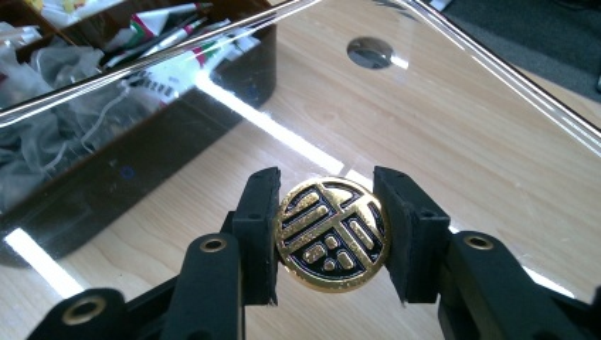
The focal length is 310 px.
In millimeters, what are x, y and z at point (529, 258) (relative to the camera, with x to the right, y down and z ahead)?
(163, 63, 217)

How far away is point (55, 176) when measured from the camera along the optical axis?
157 mm

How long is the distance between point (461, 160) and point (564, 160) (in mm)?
92

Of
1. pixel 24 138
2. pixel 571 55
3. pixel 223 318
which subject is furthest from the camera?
pixel 571 55

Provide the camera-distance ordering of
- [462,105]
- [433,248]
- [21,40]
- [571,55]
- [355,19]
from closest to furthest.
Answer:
[433,248], [21,40], [462,105], [355,19], [571,55]

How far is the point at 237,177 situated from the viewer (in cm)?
23.4

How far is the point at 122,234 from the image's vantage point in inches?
8.17

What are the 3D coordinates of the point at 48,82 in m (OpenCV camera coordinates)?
(-0.163, -0.056, 0.198)

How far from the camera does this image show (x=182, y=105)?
198mm

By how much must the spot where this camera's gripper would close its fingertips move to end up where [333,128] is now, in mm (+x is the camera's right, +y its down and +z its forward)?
(20, -42, 151)

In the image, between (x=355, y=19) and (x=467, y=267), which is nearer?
(x=467, y=267)

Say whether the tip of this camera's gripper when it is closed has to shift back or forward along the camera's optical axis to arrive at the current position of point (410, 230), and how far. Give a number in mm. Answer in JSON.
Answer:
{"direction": "back", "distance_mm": 40}

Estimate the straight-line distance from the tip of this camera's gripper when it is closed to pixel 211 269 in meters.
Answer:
0.060

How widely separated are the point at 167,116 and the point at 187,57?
6.2 centimetres

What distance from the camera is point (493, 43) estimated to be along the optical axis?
4.545 ft

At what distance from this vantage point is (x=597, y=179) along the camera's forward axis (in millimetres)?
254

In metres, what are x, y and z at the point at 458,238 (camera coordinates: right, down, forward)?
(0.035, 0.015, 0.068)

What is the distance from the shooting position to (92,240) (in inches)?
8.05

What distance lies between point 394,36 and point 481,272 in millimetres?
326

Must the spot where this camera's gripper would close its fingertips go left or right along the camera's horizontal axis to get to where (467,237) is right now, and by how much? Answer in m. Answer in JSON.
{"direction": "right", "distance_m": 0.029}

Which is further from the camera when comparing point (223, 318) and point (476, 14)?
point (476, 14)

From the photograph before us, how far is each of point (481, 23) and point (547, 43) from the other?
0.304 m

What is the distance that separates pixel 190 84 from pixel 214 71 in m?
0.019

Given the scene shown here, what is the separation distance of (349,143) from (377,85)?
76mm

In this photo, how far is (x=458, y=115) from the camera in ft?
0.916

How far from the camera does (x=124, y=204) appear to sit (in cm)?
21.0

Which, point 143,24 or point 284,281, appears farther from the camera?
point 143,24
